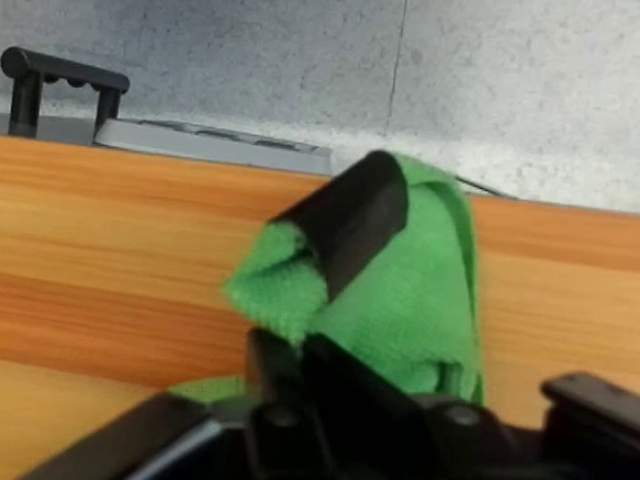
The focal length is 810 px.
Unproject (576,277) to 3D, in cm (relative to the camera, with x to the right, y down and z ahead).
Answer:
(7.5, 1.2, 26.0)

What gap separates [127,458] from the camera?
0.358 ft

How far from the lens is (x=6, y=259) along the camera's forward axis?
0.26m

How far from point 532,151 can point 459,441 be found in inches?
29.00

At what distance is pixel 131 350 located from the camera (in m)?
0.26

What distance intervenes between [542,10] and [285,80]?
0.793 feet

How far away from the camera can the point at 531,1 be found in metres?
0.81

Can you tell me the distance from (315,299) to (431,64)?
2.250ft

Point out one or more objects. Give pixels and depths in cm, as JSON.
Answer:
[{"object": "black strip", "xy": [354, 212], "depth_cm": 17.7}]

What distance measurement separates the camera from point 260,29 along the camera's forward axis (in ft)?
2.70

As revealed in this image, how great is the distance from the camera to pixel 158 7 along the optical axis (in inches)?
32.42

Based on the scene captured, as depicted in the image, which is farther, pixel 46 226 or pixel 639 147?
pixel 639 147

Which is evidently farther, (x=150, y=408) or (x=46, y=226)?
(x=46, y=226)

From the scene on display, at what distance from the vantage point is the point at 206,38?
827mm

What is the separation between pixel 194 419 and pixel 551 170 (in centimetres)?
75.1

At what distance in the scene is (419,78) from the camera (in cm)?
82.4

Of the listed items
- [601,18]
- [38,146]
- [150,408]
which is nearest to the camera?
[150,408]

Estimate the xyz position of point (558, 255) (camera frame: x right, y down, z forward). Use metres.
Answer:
(0.070, 0.005, 0.260)
